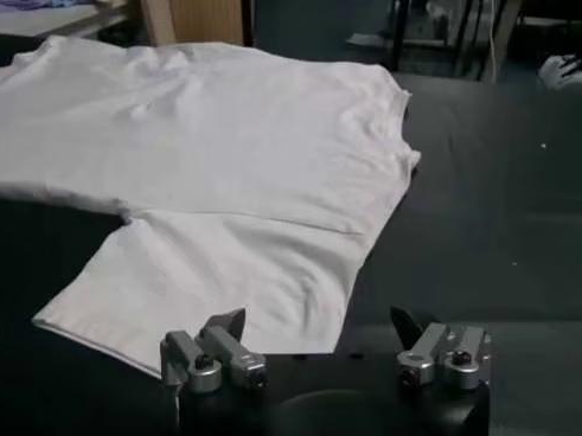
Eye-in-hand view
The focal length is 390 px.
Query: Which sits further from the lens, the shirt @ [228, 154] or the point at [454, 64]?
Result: Looks like the point at [454, 64].
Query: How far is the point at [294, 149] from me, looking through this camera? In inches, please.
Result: About 16.9 inches.
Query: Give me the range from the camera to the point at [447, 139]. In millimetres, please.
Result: That's 451 millimetres.
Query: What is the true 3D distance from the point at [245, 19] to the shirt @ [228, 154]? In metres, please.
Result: roughly 1.217 metres
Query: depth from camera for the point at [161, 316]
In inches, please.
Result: About 10.3 inches from the camera.
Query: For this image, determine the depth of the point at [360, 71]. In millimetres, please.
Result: I'd estimate 595 millimetres.
